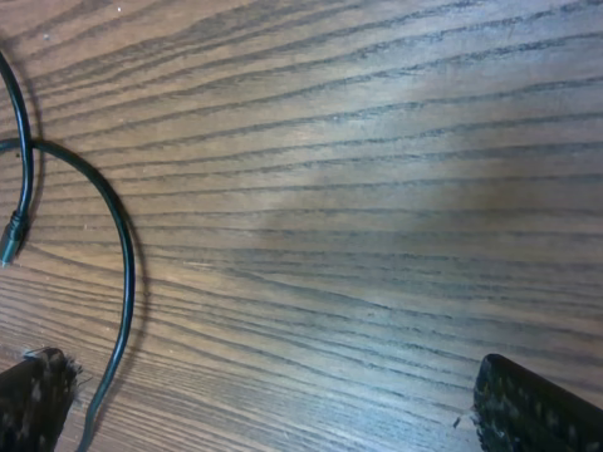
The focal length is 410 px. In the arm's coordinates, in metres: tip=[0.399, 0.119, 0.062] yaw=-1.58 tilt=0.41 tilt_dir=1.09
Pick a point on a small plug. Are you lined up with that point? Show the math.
Small plug: pixel (14, 232)
Spot straight below the gripper: (345, 274)
Error right in the image ~ -0.181 m
Error up in the image ~ -0.002 m
Image right, in the arm's axes = (cos(yaw), sin(yaw)) = (cos(-1.58), sin(-1.58)) = (-0.009, -1.000)
Image up, in the arm's axes = (-sin(yaw), cos(yaw)) = (1.000, -0.009)
Move = error right * image right + error up * image up = -0.181 * (-0.009, -1.000) + (-0.002) * (1.000, -0.009) = (0.000, 0.181) m
Goal = tip + move = (0.399, 0.119) + (0.000, 0.181) = (0.399, 0.300) m
Distance to move = sqrt(0.000**2 + 0.181**2) = 0.181 m
Lined up (within 0.02 m)? 0.181 >= 0.02, so no
